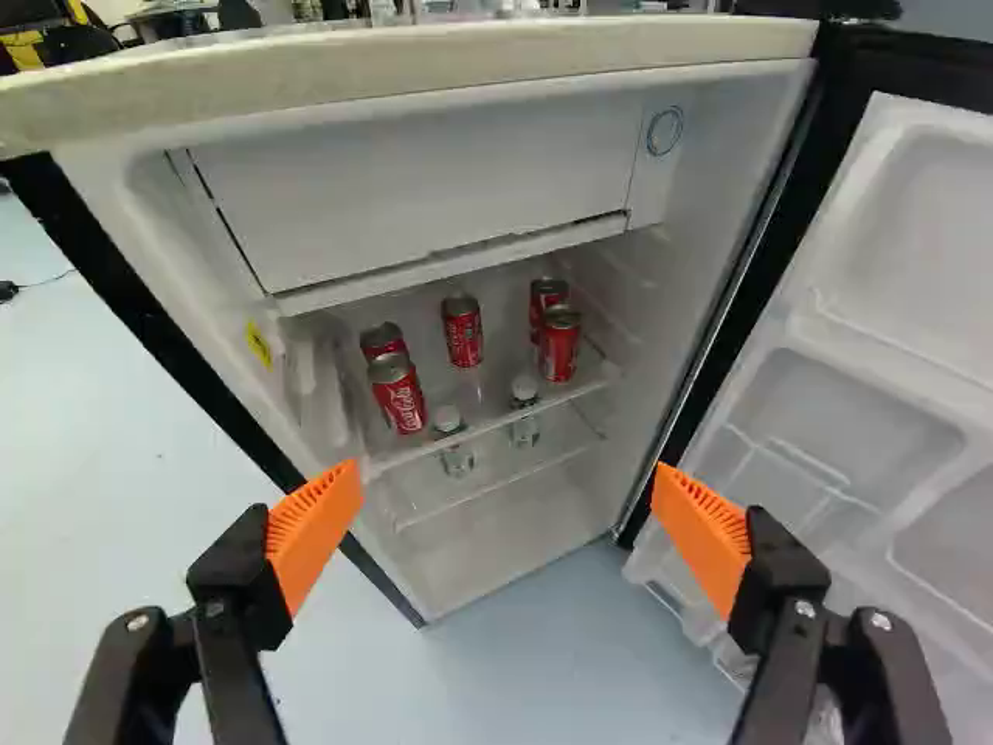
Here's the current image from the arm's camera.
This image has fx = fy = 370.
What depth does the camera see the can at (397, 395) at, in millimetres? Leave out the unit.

446

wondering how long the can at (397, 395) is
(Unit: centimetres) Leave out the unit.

10.8

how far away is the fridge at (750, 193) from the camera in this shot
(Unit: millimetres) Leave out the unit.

307

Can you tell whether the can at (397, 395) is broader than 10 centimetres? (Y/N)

N

